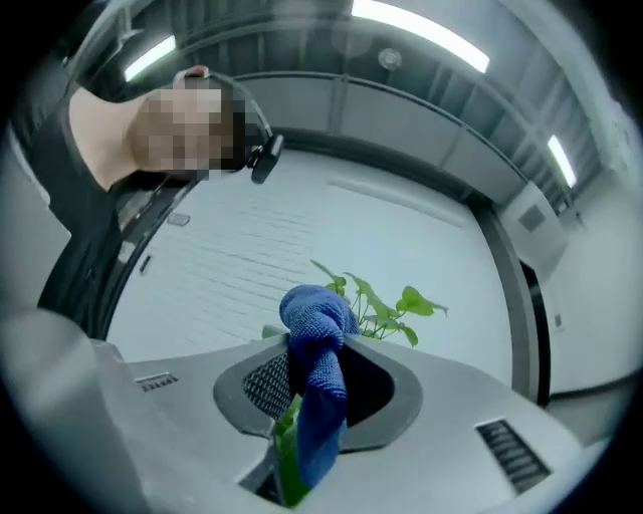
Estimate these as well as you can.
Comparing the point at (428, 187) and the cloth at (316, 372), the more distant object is the point at (428, 187).
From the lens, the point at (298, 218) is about 1.18 m away.
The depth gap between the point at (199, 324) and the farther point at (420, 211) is 0.74 m.
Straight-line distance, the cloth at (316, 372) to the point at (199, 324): 1.03 m.
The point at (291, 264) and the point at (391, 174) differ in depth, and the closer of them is the point at (291, 264).
